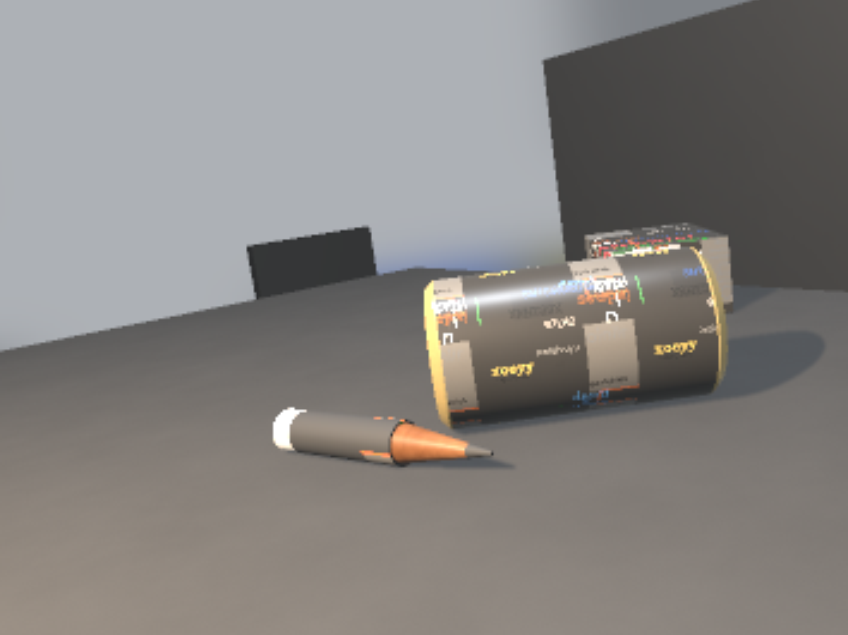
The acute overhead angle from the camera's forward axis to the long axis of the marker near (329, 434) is 49 degrees.
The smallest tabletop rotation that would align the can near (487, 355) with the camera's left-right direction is 2 degrees.
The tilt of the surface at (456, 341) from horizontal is 69 degrees.
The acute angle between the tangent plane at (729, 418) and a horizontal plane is 0 degrees.
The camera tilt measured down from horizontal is 10 degrees.
